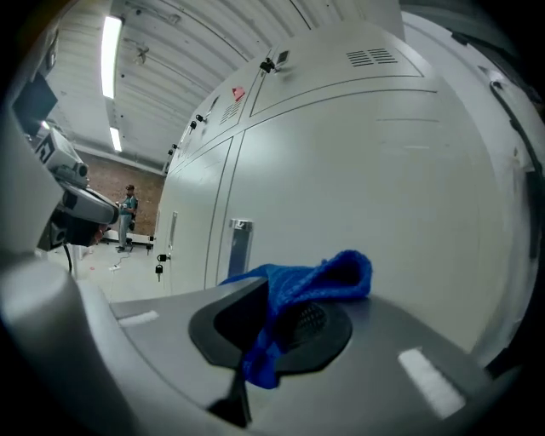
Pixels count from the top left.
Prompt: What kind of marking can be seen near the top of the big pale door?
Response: It has rows of narrow horizontal vent slots.

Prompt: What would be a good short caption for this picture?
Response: Robot holding a blue cloth by lockers

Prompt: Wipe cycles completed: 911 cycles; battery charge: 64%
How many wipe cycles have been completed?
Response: 911 cycles

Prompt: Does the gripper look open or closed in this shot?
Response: Closed on a blue cloth

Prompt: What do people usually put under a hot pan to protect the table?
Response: A trivet

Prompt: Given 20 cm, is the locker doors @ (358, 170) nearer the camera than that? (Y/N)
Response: Y

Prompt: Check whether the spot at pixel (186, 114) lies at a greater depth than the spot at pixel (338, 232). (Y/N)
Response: Y

